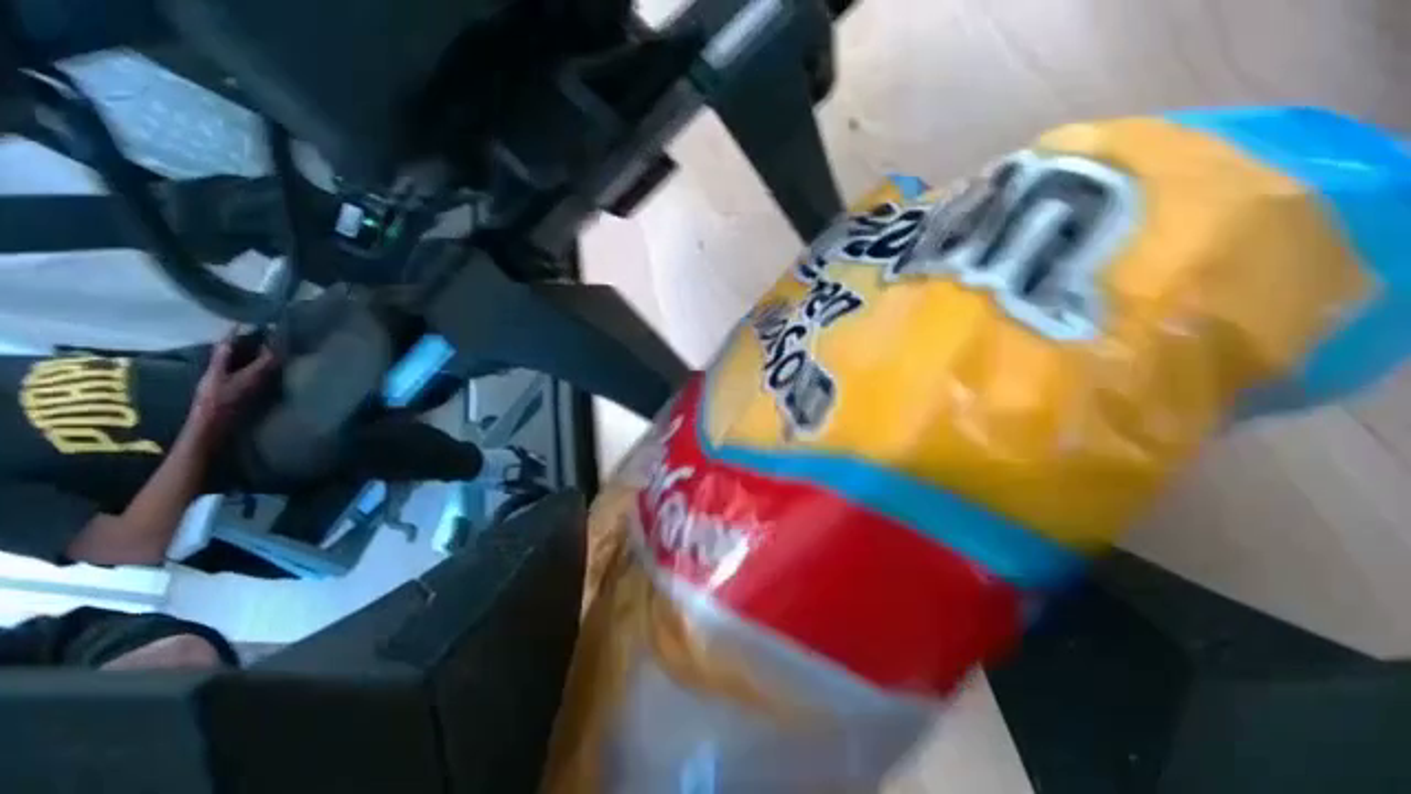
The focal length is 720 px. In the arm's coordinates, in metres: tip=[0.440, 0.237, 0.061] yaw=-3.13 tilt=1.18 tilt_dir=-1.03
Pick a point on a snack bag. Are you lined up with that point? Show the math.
Snack bag: at (953, 404)
Where the gripper would land, going straight down: (989, 598)
Gap right in the picture ~ 0.045 m, ignoring height (the point only appears left of the landing spot because of the viewpoint)
Gap up in the picture ~ -0.011 m, ignoring height (the point only appears above the landing spot because of the viewpoint)
Picture right, in the arm's axes = (cos(yaw), sin(yaw)) = (cos(-3.13), sin(-3.13)) = (-1.000, -0.012)
Picture up, in the arm's axes = (-sin(yaw), cos(yaw)) = (0.012, -1.000)
Move = gap right * picture right + gap up * picture up = 0.045 * (-1.000, -0.012) + (-0.011) * (0.012, -1.000) = (-0.045, 0.010) m
New position = tip + move = (0.440, 0.237) + (-0.045, 0.010) = (0.395, 0.247) m
Distance to move = sqrt((-0.045)**2 + 0.010**2) = 0.046 m
Lined up (within 0.02 m)? 0.046 >= 0.02, so no
